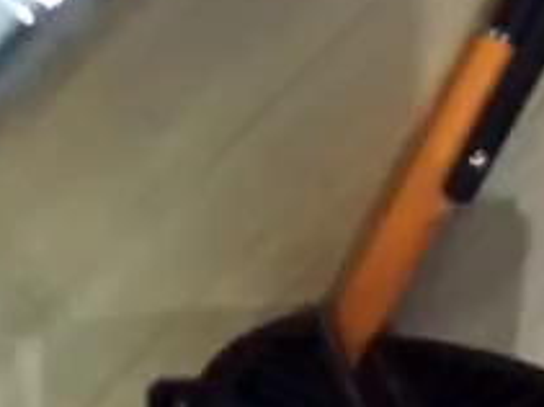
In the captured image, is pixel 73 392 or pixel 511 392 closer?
pixel 511 392

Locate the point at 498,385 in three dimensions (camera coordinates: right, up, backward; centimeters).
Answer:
(4.0, -3.3, -17.4)

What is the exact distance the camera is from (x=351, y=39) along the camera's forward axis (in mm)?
193

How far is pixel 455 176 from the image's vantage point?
0.203 meters

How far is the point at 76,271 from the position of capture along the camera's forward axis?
19.5 centimetres

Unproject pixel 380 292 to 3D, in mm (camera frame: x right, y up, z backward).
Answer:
(23, -19, -206)

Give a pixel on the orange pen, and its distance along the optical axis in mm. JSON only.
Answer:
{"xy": [449, 150], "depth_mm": 201}

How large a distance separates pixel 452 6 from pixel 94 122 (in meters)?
0.074

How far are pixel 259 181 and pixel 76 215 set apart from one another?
0.039 m

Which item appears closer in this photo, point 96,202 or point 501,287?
point 96,202

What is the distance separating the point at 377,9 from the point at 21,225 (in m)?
0.083

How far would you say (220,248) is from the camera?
0.655 ft

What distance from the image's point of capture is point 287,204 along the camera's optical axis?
0.657 feet

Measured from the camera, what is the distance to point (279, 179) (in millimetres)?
198

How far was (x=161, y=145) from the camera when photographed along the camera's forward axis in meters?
0.191

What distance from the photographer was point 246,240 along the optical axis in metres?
0.201

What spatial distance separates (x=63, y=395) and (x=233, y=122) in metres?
0.071
